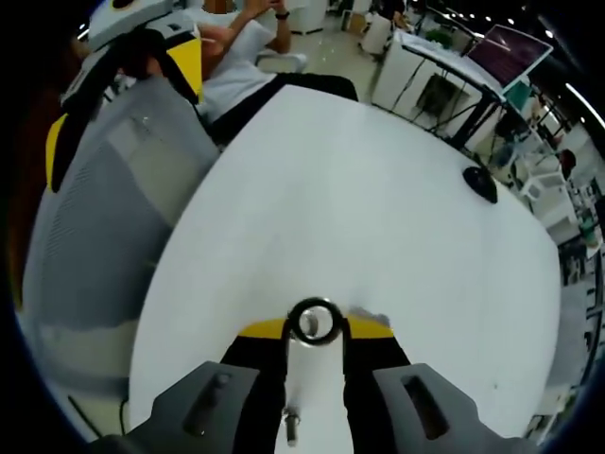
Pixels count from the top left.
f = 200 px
Judge whether the spot at pixel (269, 336) lies more than 6 centimetres away from the camera.
Answer:
Yep
Note to self: check how much farther the spot at pixel (235, 146) is from the camera than the spot at pixel (304, 349). In cm, please.
Answer:
The camera's distance to the spot at pixel (235, 146) is greater than its distance to the spot at pixel (304, 349) by 9 centimetres.
Find the depth of the washer at (312, 323). In cm, please.
Answer:
Along the camera's viewing axis, the washer at (312, 323) is 19 centimetres out.
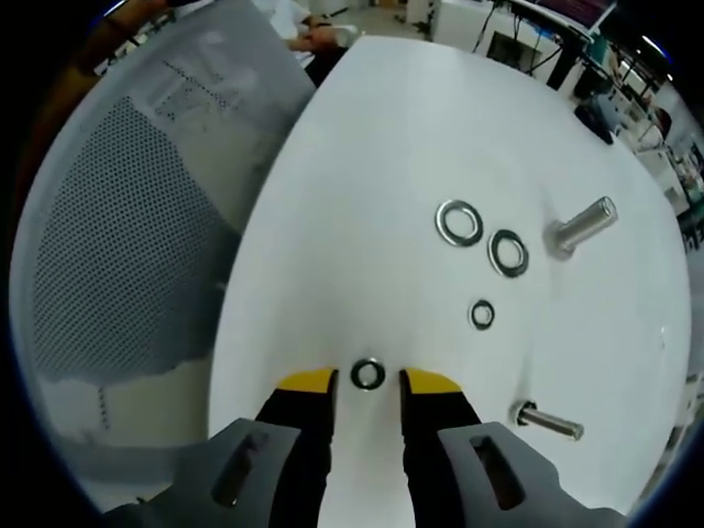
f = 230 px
Judge whether the spot at pixel (435, 382) lies more than 7 centimetres away from the camera.
Answer:
Yep
Find the depth of the spot at pixel (317, 108). In cm, please.
Answer:
Along the camera's viewing axis, the spot at pixel (317, 108) is 19 centimetres out.
